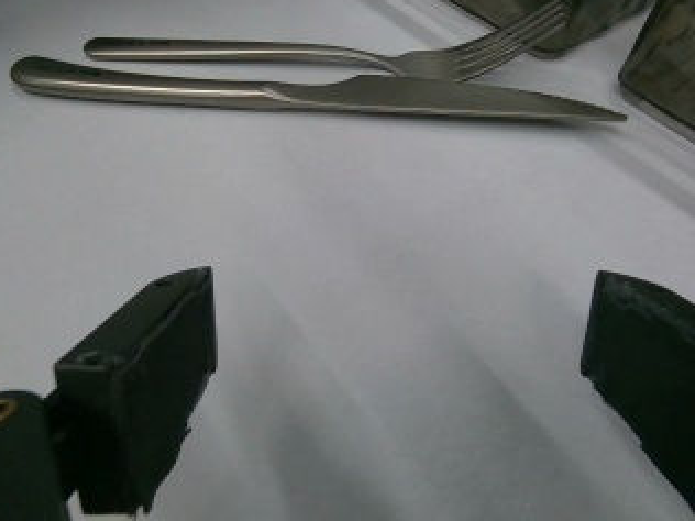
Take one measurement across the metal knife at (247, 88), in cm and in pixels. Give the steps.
True size ≈ 22.3 cm
Edges: (11, 76), (604, 108)
Size in pixels = √((604 − 11)² + (108 − 76)²) = 594 px
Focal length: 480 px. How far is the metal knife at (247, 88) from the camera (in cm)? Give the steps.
Distance = focal length × true size ÷ size in pixels = 480 × 22.3 ÷ 594 = 18.0 cm
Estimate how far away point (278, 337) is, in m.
0.125
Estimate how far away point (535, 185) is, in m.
0.155
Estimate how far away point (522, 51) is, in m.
0.181
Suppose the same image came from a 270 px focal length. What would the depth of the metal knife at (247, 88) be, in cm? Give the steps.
Distance = focal length × true size ÷ size in pixels = 270 × 22.3 ÷ 594 = 10.1 cm
